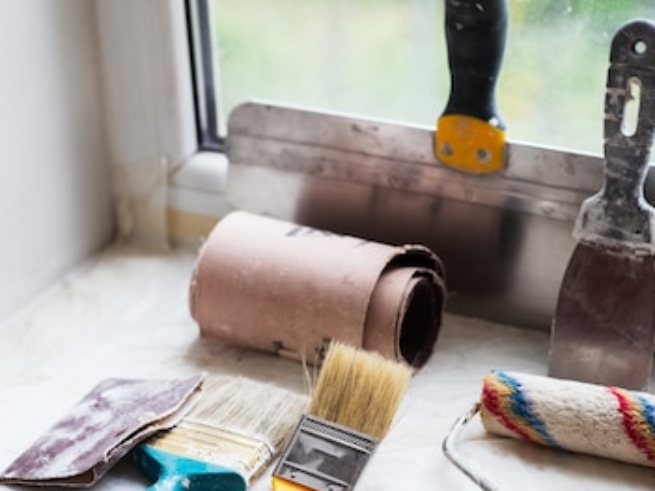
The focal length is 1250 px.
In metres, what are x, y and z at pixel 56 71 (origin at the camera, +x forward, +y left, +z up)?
(1.15, 0.25, 0.16)

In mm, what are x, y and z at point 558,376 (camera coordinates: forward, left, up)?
(1026, -190, -107)

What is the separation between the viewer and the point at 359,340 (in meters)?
1.02

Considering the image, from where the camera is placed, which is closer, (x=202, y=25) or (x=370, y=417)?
(x=370, y=417)

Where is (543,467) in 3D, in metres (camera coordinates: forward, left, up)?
(0.94, -0.16, -0.17)

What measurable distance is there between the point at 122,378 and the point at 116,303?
5.2 inches

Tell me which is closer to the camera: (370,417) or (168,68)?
(370,417)

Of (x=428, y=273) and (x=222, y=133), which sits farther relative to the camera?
(x=222, y=133)

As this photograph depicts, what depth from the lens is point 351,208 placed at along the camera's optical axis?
1.14 meters

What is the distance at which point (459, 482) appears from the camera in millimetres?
924

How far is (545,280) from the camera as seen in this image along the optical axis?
1.09 meters

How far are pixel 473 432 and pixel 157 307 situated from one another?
345mm

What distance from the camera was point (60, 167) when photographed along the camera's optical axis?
1.18 m

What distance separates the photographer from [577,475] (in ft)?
3.05

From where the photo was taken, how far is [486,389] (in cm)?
95

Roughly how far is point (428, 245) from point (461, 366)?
0.39 ft

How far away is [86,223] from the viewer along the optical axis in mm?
1238

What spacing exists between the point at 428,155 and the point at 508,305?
6.1 inches

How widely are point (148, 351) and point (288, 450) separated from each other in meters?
0.22

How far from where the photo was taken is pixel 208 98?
1.23 meters

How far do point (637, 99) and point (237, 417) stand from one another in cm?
39
